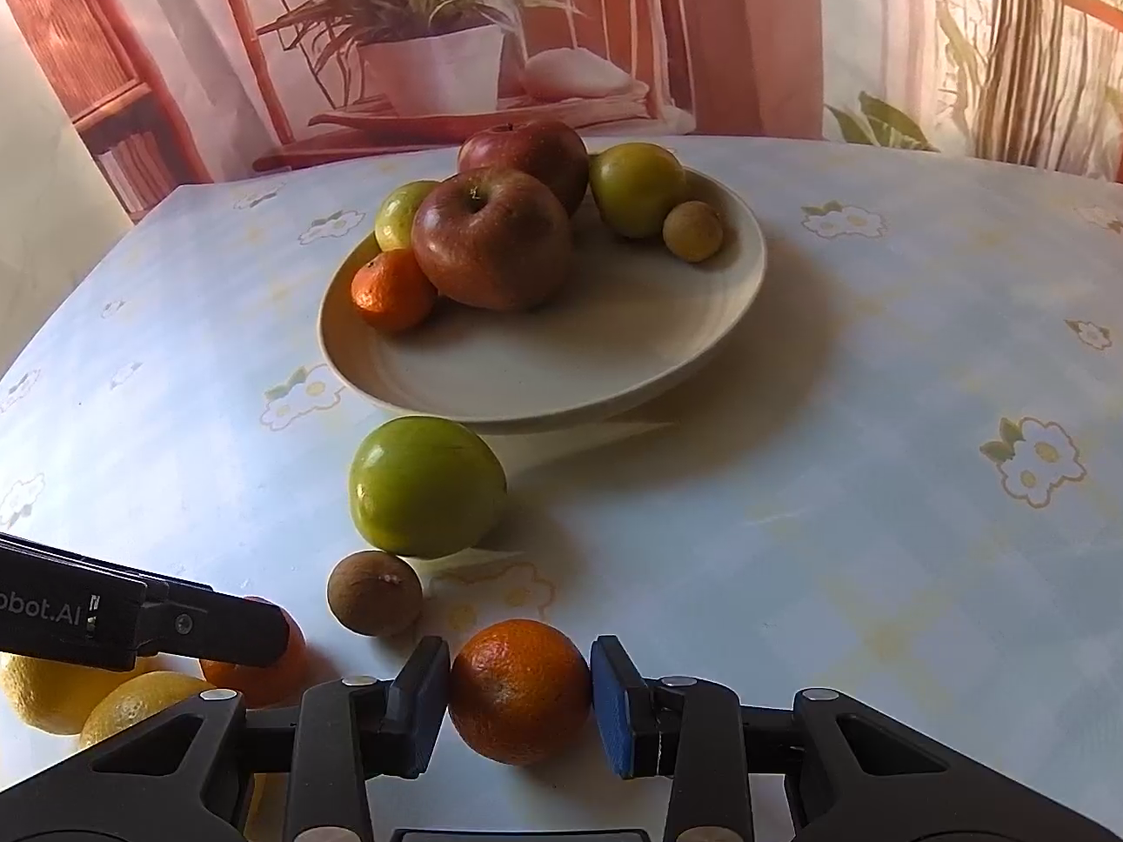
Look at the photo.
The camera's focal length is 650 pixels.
[request] A robot must reject the incorrect claim about distance to the camera. Which does it reject: the green apple is nearer or the plant is nearer?
[reply] the plant is nearer
[request] Which direction should the orange at (518, 691) be pushed, toward the camera or away from the camera, so it ends up the same distance from the lens as the plant?
[reply] away from the camera
